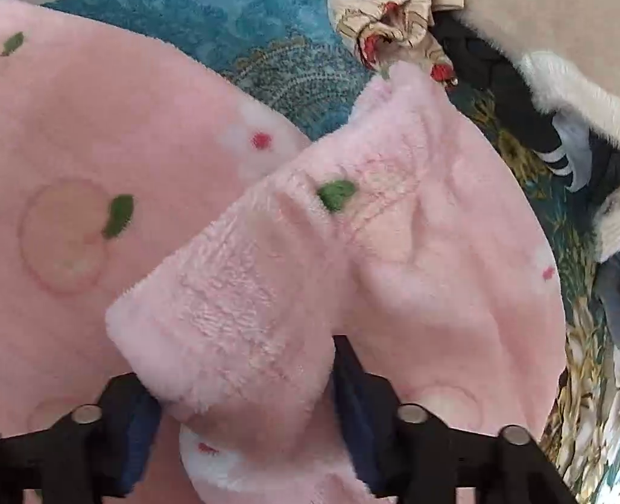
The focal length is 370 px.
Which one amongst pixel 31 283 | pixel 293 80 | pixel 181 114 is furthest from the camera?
pixel 293 80

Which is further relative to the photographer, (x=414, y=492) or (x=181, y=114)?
(x=181, y=114)

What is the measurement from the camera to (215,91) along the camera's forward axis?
144 mm

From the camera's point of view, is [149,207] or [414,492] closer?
[414,492]

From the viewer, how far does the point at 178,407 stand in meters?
0.091

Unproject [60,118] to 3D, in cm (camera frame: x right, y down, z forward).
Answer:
(-10.0, -5.6, 11.9)

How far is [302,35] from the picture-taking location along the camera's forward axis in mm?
207

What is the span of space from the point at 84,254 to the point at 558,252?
340 mm

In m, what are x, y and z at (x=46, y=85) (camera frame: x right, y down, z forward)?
(-0.109, -0.073, 0.117)

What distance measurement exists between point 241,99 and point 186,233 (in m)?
0.063

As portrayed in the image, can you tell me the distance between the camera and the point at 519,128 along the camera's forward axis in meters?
0.263

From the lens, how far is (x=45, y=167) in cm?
11.6

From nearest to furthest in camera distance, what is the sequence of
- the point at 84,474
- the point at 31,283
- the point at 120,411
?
the point at 84,474
the point at 120,411
the point at 31,283

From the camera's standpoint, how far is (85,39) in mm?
123

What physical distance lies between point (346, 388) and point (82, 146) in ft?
0.429

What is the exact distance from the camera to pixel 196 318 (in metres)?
0.095

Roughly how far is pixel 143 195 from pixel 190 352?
0.234 feet

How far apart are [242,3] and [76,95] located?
0.435 feet

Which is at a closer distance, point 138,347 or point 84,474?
point 84,474

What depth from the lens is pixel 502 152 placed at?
258 millimetres

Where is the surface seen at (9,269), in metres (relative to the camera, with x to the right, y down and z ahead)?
(-0.111, 0.007, 0.105)

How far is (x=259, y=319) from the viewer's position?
100 millimetres

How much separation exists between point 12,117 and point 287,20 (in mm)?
174
